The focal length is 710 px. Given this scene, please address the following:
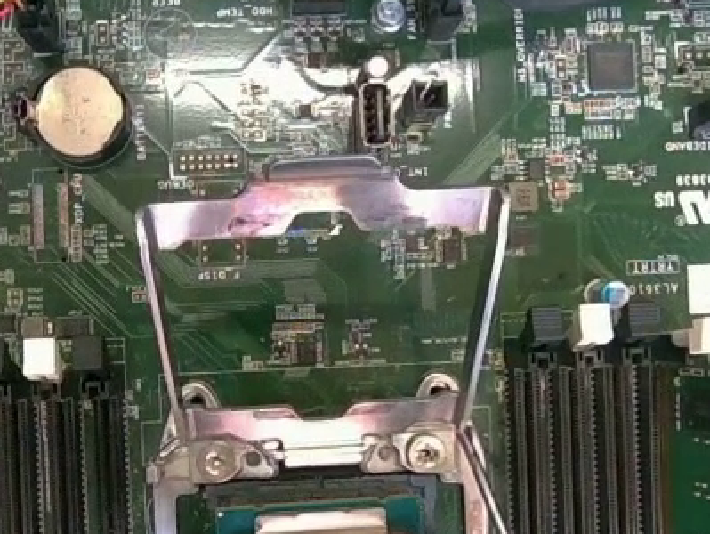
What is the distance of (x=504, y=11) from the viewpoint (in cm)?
17.3

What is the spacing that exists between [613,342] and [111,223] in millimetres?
115

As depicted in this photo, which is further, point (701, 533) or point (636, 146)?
point (636, 146)

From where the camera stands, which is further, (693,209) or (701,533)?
(693,209)

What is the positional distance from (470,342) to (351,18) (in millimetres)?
80

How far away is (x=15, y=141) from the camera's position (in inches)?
6.20

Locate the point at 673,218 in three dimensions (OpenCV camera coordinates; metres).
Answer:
(0.074, -0.011, 0.174)

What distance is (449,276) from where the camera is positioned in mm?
167

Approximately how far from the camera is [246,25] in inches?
6.53

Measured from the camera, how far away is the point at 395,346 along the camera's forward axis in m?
0.164

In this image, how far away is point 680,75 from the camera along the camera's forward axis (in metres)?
0.177

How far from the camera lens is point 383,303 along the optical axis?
0.164 metres

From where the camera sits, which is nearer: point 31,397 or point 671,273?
point 31,397

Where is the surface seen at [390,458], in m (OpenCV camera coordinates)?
(0.008, 0.043, 0.156)

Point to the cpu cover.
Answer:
(324, 209)

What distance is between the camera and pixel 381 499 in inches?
6.00

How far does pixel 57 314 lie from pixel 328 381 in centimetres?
6.4

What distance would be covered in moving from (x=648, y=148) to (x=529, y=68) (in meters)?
0.034
